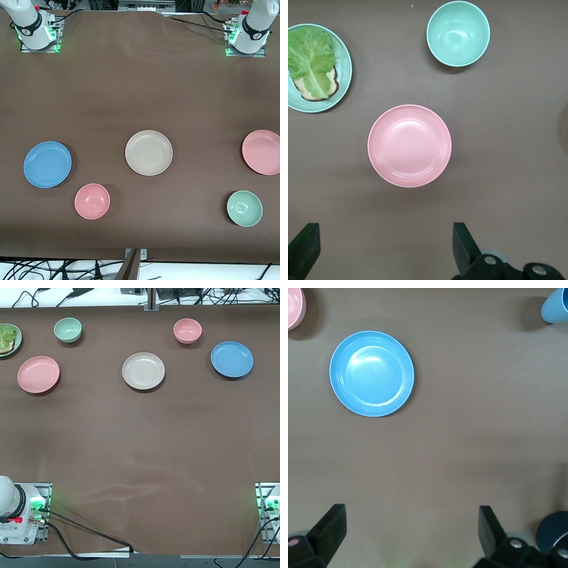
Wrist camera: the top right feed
Grasp planning: width of the pink plate near (410,146)?
a. 0.92m b. 0.20m c. 0.43m
b

